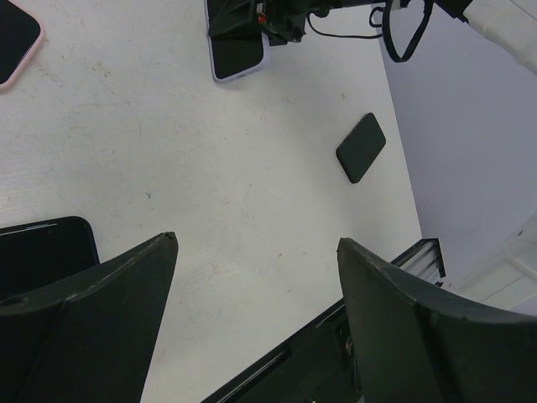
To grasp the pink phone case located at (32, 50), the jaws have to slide left.
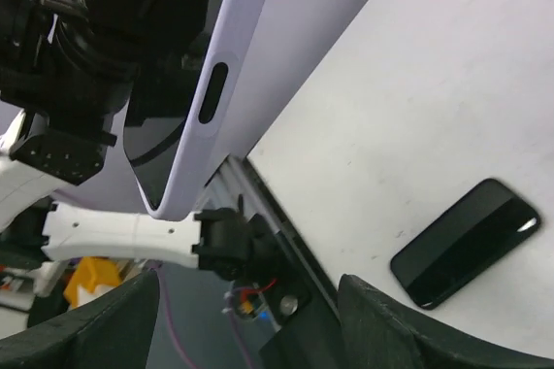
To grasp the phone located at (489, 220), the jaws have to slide right.
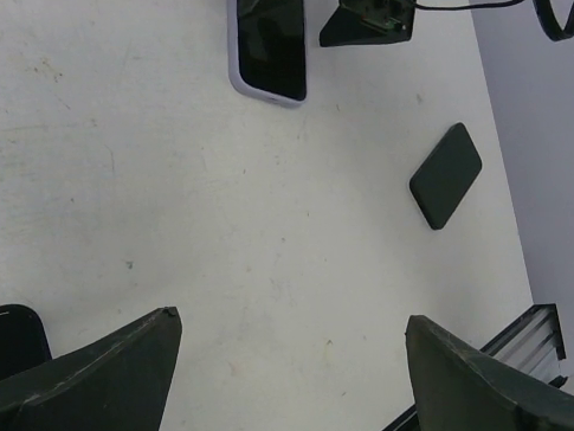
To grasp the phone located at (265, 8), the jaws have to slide left.
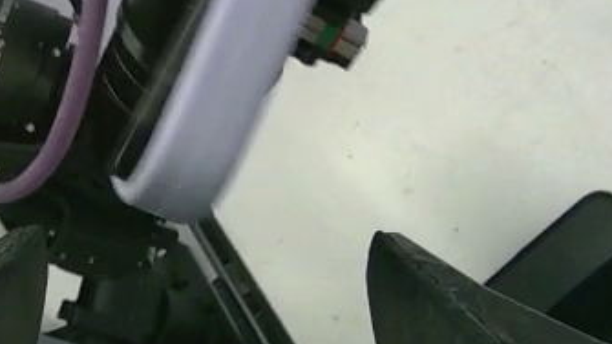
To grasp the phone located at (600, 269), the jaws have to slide right.
